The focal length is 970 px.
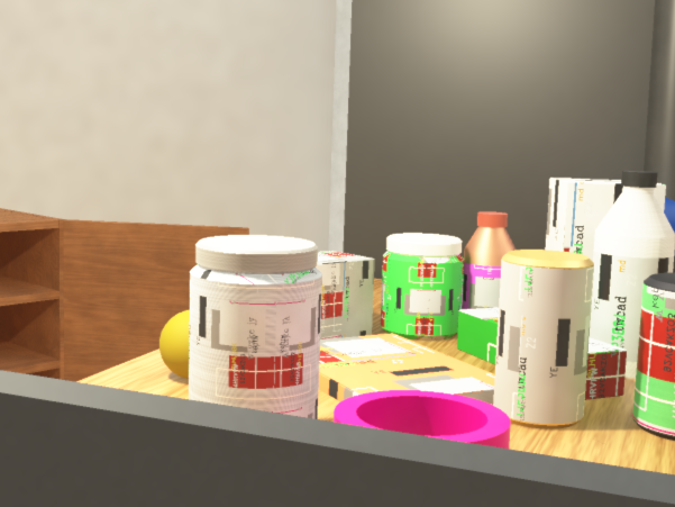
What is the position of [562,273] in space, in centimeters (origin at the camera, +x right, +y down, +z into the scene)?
(15.7, 1.4, 68.0)

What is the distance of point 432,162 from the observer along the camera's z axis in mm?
1302

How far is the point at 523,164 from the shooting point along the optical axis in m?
1.259

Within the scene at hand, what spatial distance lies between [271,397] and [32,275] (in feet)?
4.789

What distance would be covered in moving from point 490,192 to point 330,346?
491mm

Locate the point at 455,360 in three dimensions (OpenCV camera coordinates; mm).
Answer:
(101, 91, 833)

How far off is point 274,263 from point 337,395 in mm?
192

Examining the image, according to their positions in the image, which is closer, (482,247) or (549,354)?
(549,354)

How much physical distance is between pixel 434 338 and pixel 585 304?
0.288m

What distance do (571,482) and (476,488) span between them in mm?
23

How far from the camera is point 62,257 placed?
6.141 feet

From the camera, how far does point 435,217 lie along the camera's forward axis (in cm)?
131.0

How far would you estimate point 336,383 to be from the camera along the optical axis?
2.465ft

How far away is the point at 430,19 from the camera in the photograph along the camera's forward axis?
1.281 m

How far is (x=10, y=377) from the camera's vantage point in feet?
1.002

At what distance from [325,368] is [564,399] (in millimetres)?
198

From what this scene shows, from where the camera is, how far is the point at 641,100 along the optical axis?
1199 mm

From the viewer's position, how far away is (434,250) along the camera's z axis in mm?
951

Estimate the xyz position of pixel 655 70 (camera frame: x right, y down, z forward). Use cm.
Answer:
(35.7, -20.6, 109.4)
